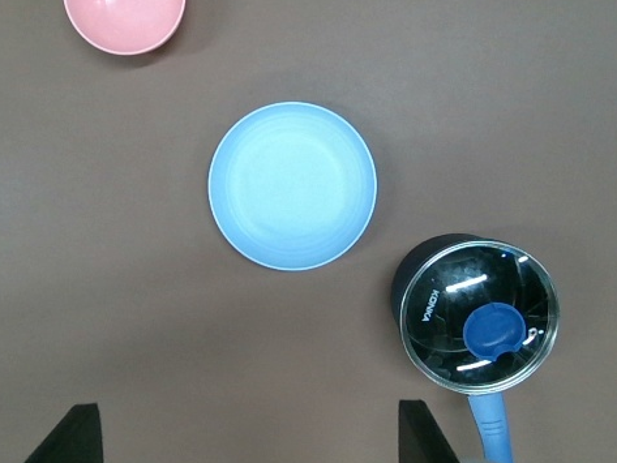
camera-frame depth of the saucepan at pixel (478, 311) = 53 centimeters
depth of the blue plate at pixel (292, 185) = 62 centimeters
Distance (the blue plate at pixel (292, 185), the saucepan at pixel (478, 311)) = 25 centimeters
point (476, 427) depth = 60 centimeters
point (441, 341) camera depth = 57 centimeters
